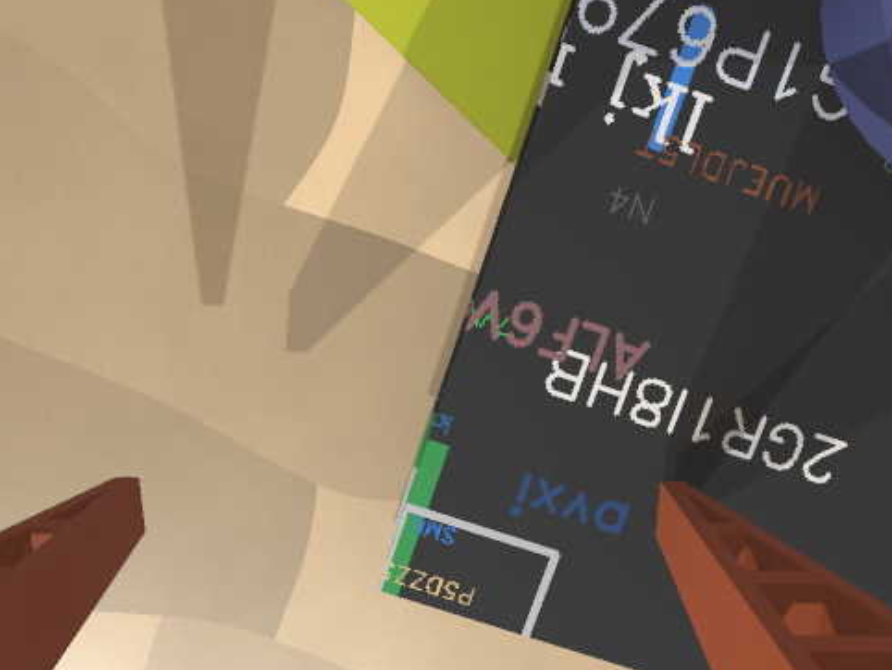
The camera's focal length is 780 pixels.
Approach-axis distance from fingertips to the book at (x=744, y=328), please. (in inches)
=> about 0.3 inches
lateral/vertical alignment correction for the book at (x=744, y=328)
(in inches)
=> 2.5 inches to the right and 1.2 inches up
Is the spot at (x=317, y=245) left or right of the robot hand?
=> left
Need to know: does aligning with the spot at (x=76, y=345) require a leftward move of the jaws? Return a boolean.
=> true
